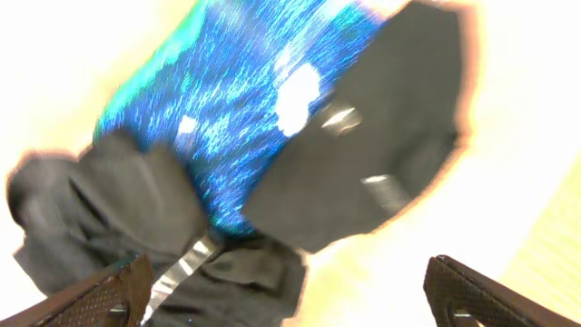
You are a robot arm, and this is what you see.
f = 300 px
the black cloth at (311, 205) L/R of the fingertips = Right
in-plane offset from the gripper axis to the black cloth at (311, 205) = 2cm to the right, 4cm down
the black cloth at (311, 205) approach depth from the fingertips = 10cm
